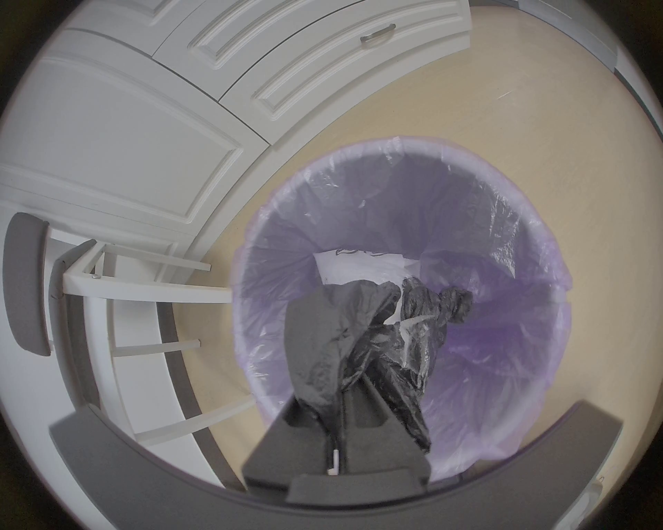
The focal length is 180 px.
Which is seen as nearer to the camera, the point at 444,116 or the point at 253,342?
the point at 253,342

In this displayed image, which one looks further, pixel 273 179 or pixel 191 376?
pixel 191 376

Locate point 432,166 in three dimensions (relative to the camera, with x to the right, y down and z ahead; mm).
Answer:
(63, -62, 93)

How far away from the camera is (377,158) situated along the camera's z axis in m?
0.108

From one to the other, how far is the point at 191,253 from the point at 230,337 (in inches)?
14.14

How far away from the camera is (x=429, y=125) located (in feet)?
1.004

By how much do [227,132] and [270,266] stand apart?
0.408m

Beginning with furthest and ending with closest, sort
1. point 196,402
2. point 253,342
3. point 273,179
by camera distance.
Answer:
point 196,402 → point 273,179 → point 253,342

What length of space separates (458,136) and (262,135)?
18.06 inches

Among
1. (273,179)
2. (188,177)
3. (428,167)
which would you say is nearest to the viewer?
(428,167)

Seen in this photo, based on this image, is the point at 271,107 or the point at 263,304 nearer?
the point at 263,304

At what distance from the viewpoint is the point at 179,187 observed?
14.36 inches

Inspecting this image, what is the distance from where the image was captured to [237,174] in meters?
0.437

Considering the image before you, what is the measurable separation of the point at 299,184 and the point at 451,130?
0.399 m

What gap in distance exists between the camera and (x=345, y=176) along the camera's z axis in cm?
12.2

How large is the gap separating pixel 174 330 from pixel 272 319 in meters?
1.022

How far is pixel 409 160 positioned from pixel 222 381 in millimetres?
780

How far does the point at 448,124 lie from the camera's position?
286 mm

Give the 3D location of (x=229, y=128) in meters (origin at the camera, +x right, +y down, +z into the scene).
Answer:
(-0.238, -0.322, 0.319)

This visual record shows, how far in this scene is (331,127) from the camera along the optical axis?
1.420ft

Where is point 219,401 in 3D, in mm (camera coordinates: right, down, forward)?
(-442, 531, 525)

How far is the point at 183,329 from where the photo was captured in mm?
691

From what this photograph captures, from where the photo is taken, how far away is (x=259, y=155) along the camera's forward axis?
1.393ft
